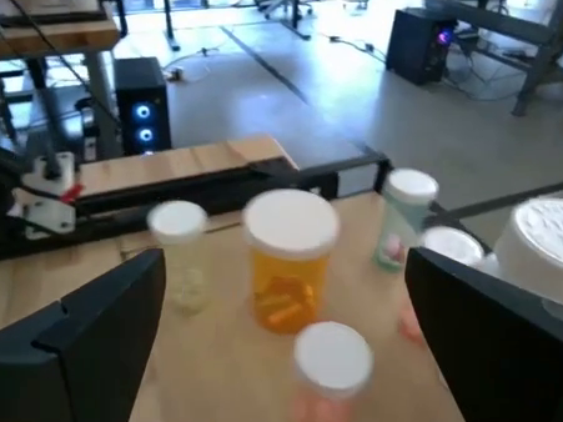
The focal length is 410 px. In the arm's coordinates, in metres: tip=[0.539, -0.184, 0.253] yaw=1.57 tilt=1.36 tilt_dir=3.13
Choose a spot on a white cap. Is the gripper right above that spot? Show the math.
White cap: at (291, 221)
Going straight down, the gripper lands at: (285, 376)
Offset right in the image ≈ 0.006 m
Offset up in the image ≈ 0.071 m
Image right, in the arm's axes = (cos(yaw), sin(yaw)) = (cos(1.57), sin(1.57)) = (0.001, 1.000)
Image up, in the arm's axes = (-sin(yaw), cos(yaw)) = (-1.000, 0.001)
Move = offset right × image right + offset up × image up = 0.006 × (0.001, 1.000) + 0.071 × (-1.000, 0.001) = (-0.071, 0.006) m
Target = tip + move = (0.539, -0.184) + (-0.071, 0.006) = (0.468, -0.178) m
Length of the move = √((-0.071)² + 0.006²) = 0.071 m
Lined up (within 0.02 m)? 0.071 ≥ 0.02, so no
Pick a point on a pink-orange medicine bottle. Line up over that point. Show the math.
Pink-orange medicine bottle: at (332, 355)
Going straight down, the gripper lands at: (285, 376)
Offset right in the image ≈ 0.016 m
Offset up in the image ≈ 0.005 m
Image right, in the arm's axes = (cos(yaw), sin(yaw)) = (cos(1.57), sin(1.57)) = (0.001, 1.000)
Image up, in the arm's axes = (-sin(yaw), cos(yaw)) = (-1.000, 0.001)
Move = offset right × image right + offset up × image up = 0.016 × (0.001, 1.000) + 0.005 × (-1.000, 0.001) = (-0.005, 0.016) m
Target = tip + move = (0.539, -0.184) + (-0.005, 0.016) = (0.534, -0.168) m
Length of the move = √((-0.005)² + 0.016²) = 0.017 m
Lined up before the move (within 0.02 m)? 0.017 < 0.02, so yes
